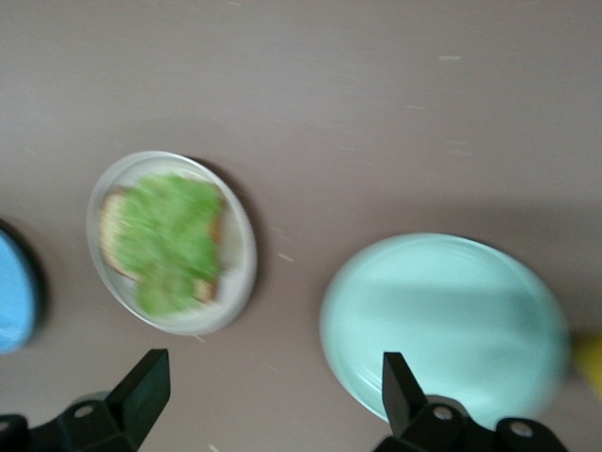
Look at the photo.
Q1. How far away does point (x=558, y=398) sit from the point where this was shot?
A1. I'd estimate 32.8 centimeters.

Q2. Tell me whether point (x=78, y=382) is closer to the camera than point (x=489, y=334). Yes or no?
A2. no

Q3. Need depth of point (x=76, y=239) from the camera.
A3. Estimated at 45.6 centimeters.

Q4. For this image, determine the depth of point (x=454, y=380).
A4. Its depth is about 34.5 centimeters.

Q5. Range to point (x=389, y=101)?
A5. Estimated at 31.9 centimeters.

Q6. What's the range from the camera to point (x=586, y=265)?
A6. Maybe 30.0 centimeters.

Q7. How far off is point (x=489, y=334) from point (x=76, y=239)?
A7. approx 48.0 centimeters

